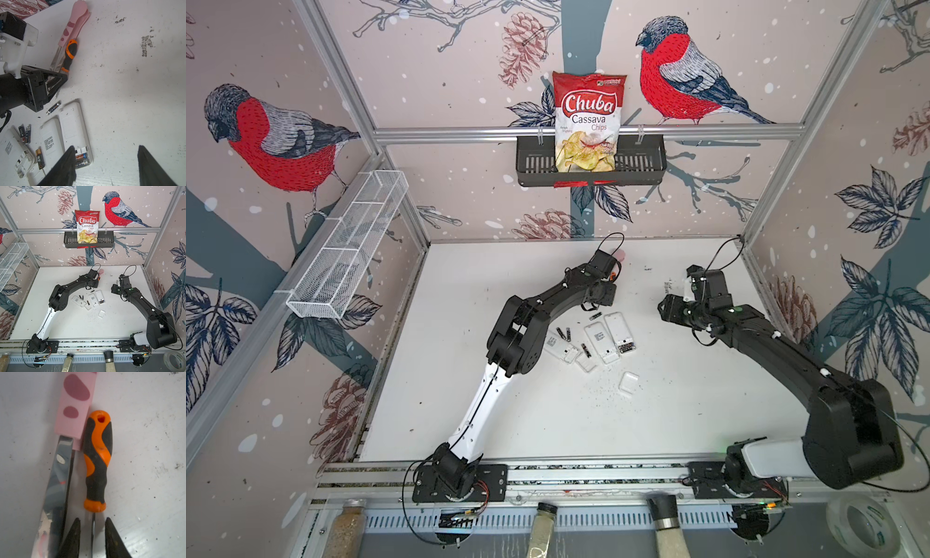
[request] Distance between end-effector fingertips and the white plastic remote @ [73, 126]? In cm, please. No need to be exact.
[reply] 15 centimetres, roughly.
